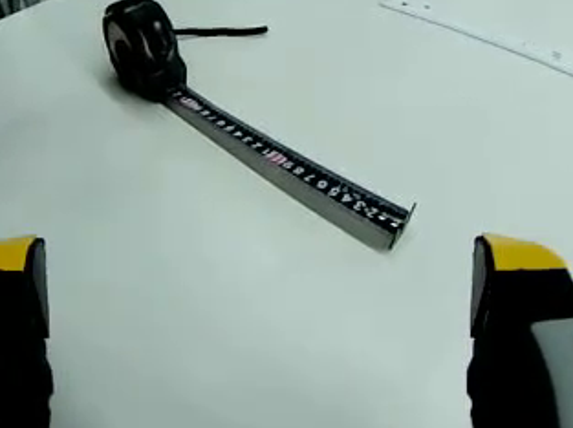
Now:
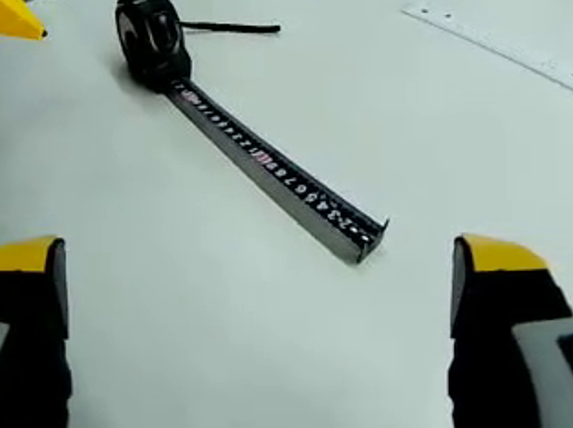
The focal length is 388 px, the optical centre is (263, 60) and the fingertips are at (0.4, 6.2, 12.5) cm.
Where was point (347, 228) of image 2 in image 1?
[374, 217]
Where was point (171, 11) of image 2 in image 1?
[164, 18]
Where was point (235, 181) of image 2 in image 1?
[245, 182]
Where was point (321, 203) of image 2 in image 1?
[344, 196]
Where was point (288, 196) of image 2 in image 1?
[308, 192]
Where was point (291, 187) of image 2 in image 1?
[312, 183]
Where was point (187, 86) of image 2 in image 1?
[185, 93]
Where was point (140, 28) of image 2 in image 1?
[133, 36]
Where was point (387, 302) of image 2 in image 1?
[409, 290]
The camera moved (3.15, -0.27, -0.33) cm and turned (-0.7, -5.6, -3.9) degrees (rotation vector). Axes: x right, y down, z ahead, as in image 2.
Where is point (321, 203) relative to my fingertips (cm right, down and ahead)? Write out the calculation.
Same point in image 1: (344, 196)
Lens distortion: small
Corrected for the turn = (344, 196) rotated by (0.7, 5.6, 3.9) degrees = (374, 201)
Disparity in x = 374 - 321 = 53 px
Pixels from centre = 374 - 263 = 111 px
Depth = (focal length * move right - pixels from centre * move ahead) / disparity = (388 * 3.15 - 111 * (-0.33)) / 53 = (1222.2 - (-36.63)) / 53 = 1258.83 / 53 = 23.8 cm
Right of the camera ~ 3.8 cm
Down from the camera ~ 9.3 cm
From the fingertips = (right, down, depth) - fingertips = (3.8, 9.3, 23.8) - (0.4, 6.2, 12.5) = (3.4, 3.1, 11.3) cm
Would closing now pinch that exact spot? no
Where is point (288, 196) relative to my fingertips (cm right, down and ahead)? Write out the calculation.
Same point in image 1: (308, 192)
Lens distortion: small
Corrected for the turn = (308, 192) rotated by (0.7, 5.6, 3.9) degrees = (338, 193)
Disparity in x = 338 - 288 = 50 px
Pixels from centre = 338 - 263 = 75 px
Depth = (focal length * move right - pixels from centre * move ahead) / disparity = (388 * 3.15 - 75 * (-0.33)) / 50 = (1222.2 - (-24.75)) / 50 = 1246.95 / 50 = 24.9 cm
Right of the camera ~ 1.7 cm
Down from the camera ~ 9.1 cm
From the fingertips = (right, down, depth) - fingertips = (1.7, 9.1, 24.9) - (0.4, 6.2, 12.5) = (1.3, 2.9, 12.4) cm
Would closing now pinch that exact spot? no
